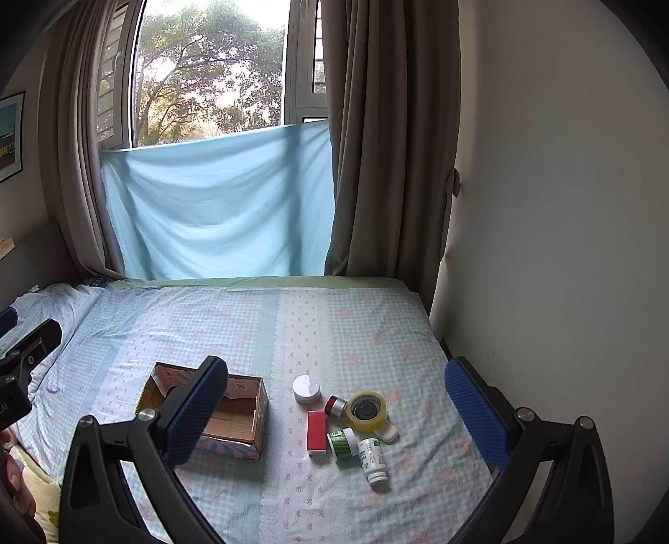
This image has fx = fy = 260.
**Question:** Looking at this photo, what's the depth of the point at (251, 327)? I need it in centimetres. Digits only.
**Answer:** 80.6

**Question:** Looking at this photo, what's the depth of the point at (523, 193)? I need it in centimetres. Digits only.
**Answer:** 51.8

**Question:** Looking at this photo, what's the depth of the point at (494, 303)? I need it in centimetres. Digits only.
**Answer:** 67.8

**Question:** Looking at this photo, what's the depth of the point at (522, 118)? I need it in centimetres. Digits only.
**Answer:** 44.1

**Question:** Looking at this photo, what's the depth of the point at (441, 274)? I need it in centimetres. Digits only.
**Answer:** 103.2

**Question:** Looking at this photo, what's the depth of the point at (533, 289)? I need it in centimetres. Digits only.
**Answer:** 50.9

